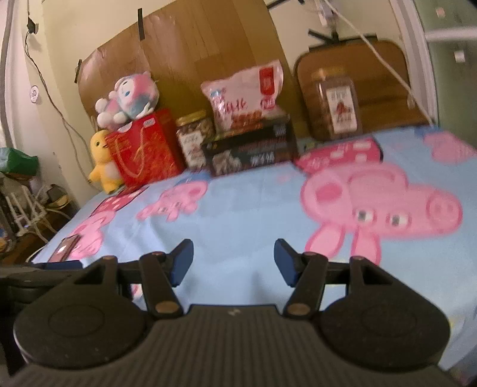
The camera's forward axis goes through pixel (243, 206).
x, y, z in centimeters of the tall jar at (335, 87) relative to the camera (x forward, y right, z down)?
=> (40.7, 22.1, -22.5)
